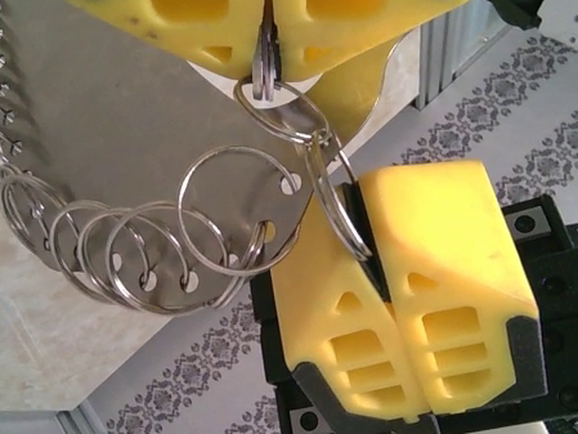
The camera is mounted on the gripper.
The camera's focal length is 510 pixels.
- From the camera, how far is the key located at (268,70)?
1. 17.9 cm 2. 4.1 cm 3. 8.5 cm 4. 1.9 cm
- 3. 8.5 cm
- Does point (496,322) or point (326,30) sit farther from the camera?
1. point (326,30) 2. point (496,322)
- 2. point (496,322)
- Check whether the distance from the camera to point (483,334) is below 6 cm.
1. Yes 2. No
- 2. No
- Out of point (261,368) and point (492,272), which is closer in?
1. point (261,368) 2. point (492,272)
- 2. point (492,272)
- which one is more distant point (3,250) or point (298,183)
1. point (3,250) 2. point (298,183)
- 1. point (3,250)
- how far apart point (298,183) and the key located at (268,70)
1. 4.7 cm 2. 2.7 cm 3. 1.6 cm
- 2. 2.7 cm
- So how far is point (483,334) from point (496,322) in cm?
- 0.4 cm
